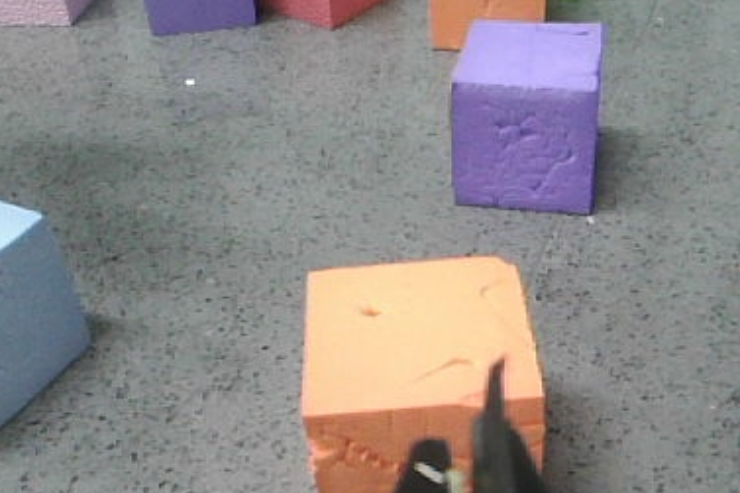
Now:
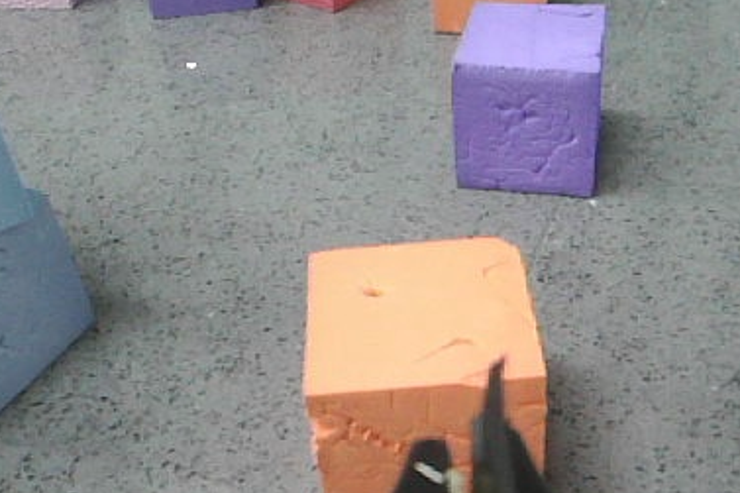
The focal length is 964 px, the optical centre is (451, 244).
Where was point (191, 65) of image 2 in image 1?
[189, 82]
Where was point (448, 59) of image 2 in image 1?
[446, 77]
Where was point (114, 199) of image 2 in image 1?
[113, 216]
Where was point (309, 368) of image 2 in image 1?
[306, 387]
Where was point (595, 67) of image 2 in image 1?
[592, 85]
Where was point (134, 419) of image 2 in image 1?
[131, 438]
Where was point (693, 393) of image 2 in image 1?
[691, 412]
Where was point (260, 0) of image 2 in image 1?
[258, 17]
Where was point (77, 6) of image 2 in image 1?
[76, 23]
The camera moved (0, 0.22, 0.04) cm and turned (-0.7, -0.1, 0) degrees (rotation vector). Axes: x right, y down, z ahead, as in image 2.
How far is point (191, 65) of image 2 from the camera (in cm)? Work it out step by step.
Same point in image 1: (189, 82)
Lens distortion: small
Corrected for the turn = (189, 82) rotated by (0.7, 0.1, 0) degrees = (190, 70)
Shift in y = 70 - 65 = 5 px, too small to triangulate
Depth by eye ~ 51.4 cm
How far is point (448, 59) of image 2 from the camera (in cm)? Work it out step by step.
Same point in image 1: (446, 77)
Lens distortion: small
Corrected for the turn = (446, 77) rotated by (0.7, 0.1, 0) degrees = (448, 65)
Shift in y = 65 - 59 = 6 px, too small to triangulate
Depth by eye ~ 51.1 cm
